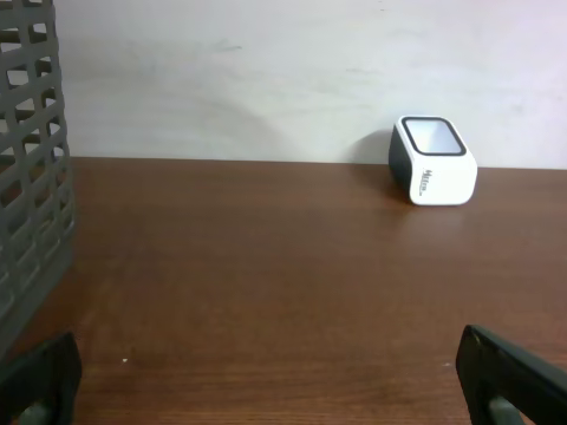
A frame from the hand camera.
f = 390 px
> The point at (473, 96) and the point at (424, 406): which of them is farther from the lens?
the point at (473, 96)
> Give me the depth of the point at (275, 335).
31.7 cm
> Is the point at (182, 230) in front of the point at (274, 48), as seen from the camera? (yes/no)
yes
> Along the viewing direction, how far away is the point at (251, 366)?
28.9 cm
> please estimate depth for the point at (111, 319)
32.2 cm
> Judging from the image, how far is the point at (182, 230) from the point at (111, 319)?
14.4 cm
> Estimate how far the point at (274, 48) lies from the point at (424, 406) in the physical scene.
48.3 cm
